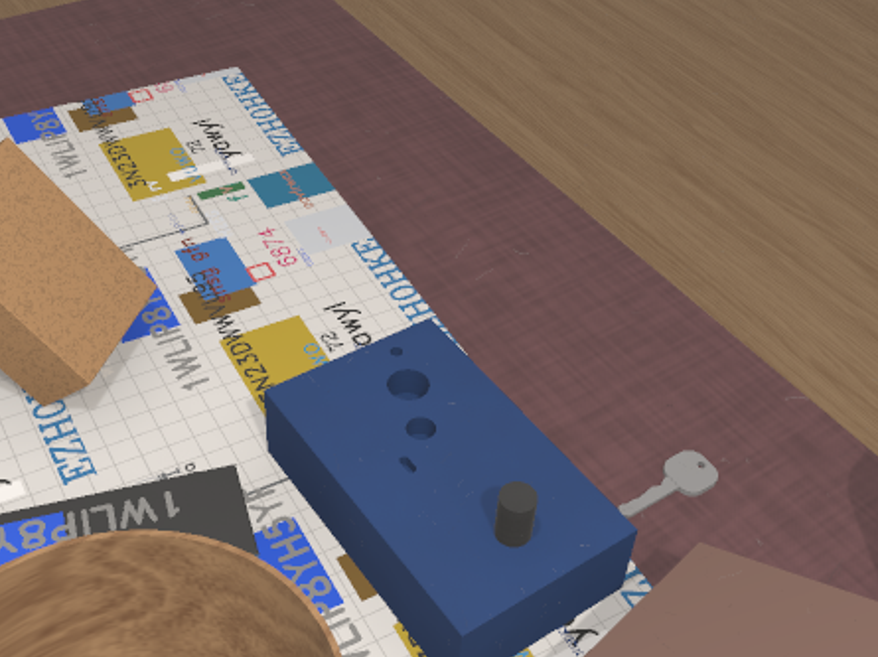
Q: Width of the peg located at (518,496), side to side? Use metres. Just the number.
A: 0.015
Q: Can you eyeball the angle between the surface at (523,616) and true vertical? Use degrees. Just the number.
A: 0
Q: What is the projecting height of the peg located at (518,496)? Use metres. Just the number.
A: 0.022
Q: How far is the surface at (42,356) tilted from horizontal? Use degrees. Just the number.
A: 89
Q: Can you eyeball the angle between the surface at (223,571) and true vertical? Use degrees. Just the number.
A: 3
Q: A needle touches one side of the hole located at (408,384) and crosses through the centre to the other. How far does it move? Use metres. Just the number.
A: 0.019
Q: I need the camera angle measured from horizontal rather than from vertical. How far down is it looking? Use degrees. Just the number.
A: 43
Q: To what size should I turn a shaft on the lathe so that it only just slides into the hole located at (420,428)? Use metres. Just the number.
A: 0.013
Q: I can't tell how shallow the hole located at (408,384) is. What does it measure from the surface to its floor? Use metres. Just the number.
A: 0.015
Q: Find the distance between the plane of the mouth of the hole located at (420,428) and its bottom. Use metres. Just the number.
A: 0.011
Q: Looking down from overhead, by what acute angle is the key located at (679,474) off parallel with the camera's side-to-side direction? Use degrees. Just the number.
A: 34
